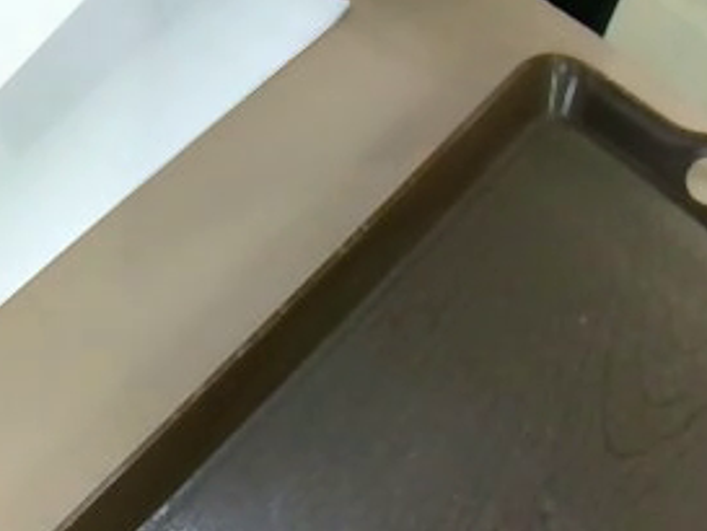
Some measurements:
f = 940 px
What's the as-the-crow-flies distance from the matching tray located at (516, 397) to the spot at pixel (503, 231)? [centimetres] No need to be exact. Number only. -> 9
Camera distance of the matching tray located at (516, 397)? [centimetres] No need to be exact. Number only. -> 43
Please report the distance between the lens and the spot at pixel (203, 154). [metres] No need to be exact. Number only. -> 0.48
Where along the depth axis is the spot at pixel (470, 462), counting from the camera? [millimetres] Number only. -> 412
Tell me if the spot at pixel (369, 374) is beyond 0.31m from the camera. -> yes
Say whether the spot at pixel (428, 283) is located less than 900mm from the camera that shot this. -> yes
